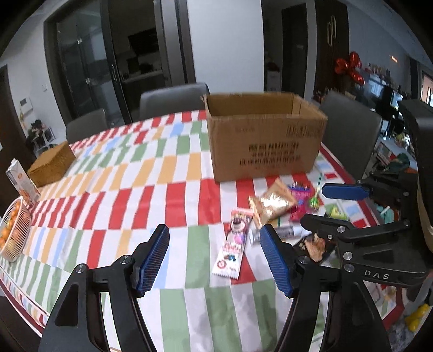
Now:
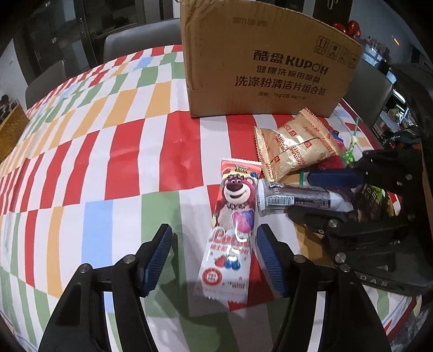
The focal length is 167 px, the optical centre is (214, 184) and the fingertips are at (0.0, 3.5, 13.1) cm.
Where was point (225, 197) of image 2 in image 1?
[231, 227]
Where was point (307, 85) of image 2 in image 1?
[285, 157]
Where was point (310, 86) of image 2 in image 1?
[288, 157]
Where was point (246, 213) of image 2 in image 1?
[241, 235]
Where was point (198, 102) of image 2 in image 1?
[219, 174]
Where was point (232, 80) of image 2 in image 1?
[237, 162]
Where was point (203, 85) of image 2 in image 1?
[221, 164]
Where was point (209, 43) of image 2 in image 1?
[224, 144]
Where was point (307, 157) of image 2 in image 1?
[278, 210]
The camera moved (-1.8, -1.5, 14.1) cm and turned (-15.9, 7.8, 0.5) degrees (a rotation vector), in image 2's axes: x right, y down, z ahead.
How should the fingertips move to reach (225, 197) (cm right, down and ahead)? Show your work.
In image 1: (231, 227)
Lens distortion: small
With the camera's turn undone = (231, 227) rotated by (15.9, -7.8, -0.5) degrees = (208, 180)
Shift in x = 208 - 225 = -17 px
Pixels from centre = 208 - 214 = -6 px
Depth = (focal length * move right - pixels from centre * move ahead) / shift = (167 * (-1.8) - (-6) * 14.1) / (-17) = (-300.6 - (-84.6)) / (-17) = -216 / (-17) = 12.7 cm
Right of the camera = (x - centre x) * depth / focal length = (225 - 214) * 12.7 / 167 = 0.8 cm
Down from the camera = (y - centre y) * depth / focal length = (197 - 184) * 12.7 / 167 = 1.0 cm
From the fingertips = (right, down, depth) - fingertips = (0.8, 1.0, 12.7) - (0.0, 3.5, 13.1) = (0.8, -2.5, -0.4) cm
Between the fingers? no
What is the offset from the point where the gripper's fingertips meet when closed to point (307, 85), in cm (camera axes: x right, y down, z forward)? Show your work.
In image 1: (285, 157)
Lens distortion: too large to triangulate
Depth ≈ 16.2 cm
Right of the camera ≈ 11.9 cm
Down from the camera ≈ -12.6 cm
From the fingertips = (right, down, depth) - fingertips = (11.9, -12.6, 16.2) - (0.0, 3.5, 13.1) = (11.9, -16.1, 3.1) cm
Between the fingers? no
